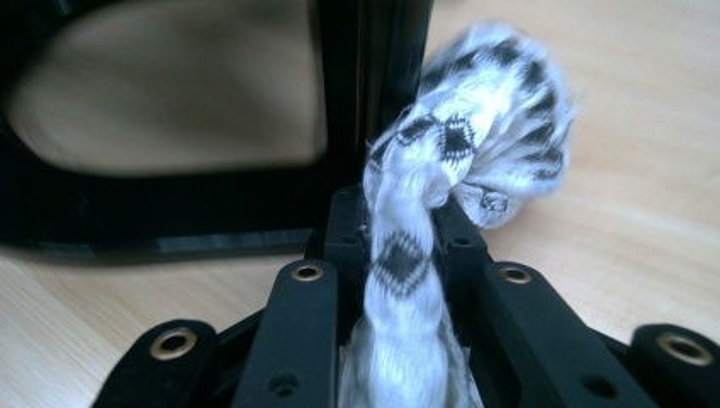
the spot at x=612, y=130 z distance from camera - 195 mm
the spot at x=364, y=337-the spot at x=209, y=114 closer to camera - the spot at x=364, y=337
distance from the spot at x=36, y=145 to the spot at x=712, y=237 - 309 mm
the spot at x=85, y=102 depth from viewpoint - 199 mm
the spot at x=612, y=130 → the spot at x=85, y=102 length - 284 mm
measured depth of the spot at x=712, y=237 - 154 mm
